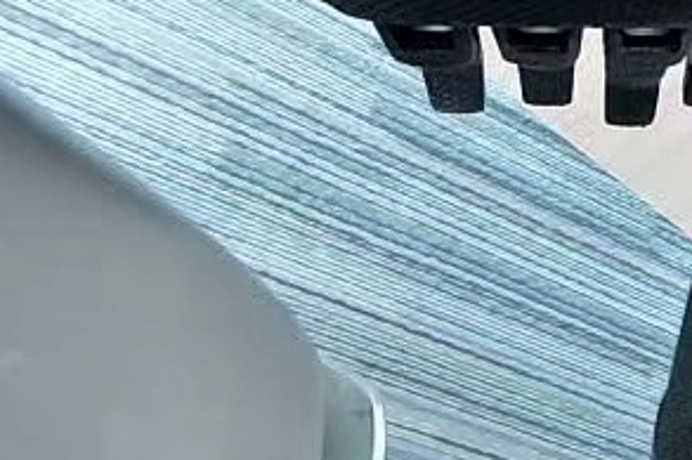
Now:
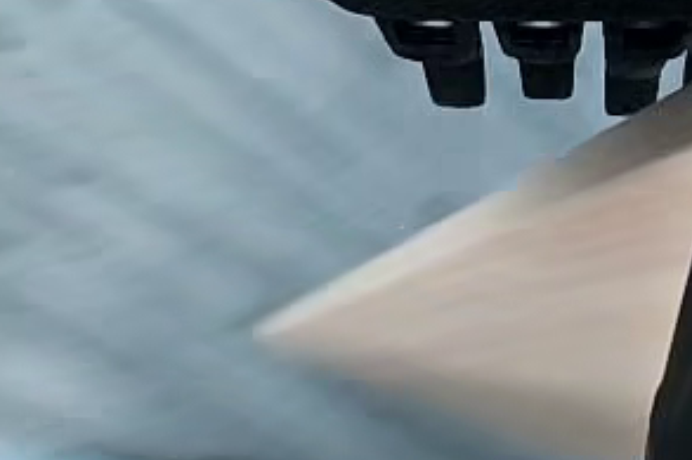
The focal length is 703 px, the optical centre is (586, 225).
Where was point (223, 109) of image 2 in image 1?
out of view
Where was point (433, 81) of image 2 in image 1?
on the gripper
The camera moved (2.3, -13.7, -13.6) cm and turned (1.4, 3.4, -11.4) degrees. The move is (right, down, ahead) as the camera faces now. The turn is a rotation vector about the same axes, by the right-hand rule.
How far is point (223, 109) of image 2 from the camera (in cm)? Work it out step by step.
In image 1: out of view, so can't triangulate
Estimated depth ≈ 60.6 cm
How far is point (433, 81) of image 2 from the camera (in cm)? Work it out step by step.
In image 1: it moves with the camera, so can't triangulate
Estimated depth ≈ 13.6 cm
